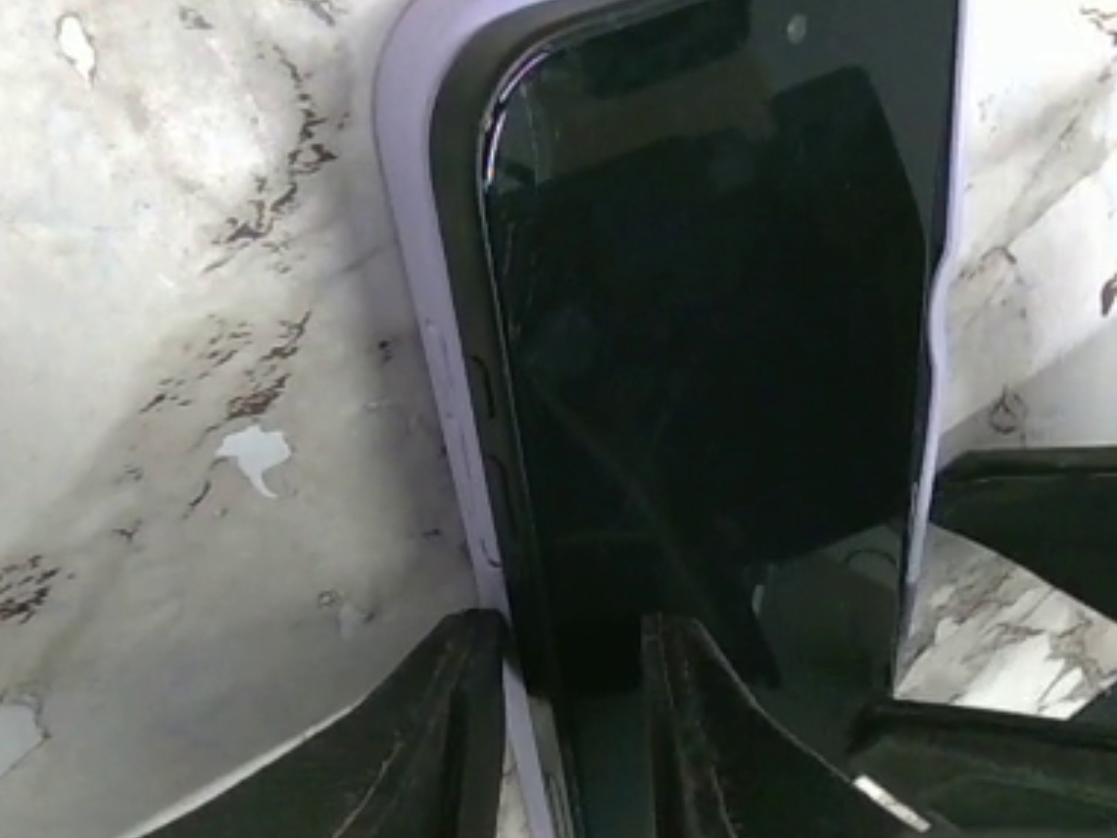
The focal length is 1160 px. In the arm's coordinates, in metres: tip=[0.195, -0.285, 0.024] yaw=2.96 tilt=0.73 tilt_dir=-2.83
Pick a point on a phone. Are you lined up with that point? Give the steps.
Phone: at (668, 130)
Going straight down, the gripper lands at: (572, 642)
Error right in the picture ≈ 0.009 m
Error up in the picture ≈ 0.065 m
Picture right, in the arm's axes = (cos(yaw), sin(yaw)) = (cos(2.96), sin(2.96)) = (-0.984, 0.181)
Picture up, in the arm's axes = (-sin(yaw), cos(yaw)) = (-0.181, -0.984)
Move = error right × picture right + error up × picture up = 0.009 × (-0.984, 0.181) + 0.065 × (-0.181, -0.984) = (-0.021, -0.062) m
New position = tip + move = (0.195, -0.285) + (-0.021, -0.062) = (0.174, -0.347) m
Distance to move = √((-0.021)² + (-0.062)²) = 0.065 m
Lined up (within 0.02 m)? 0.065 ≥ 0.02, so no
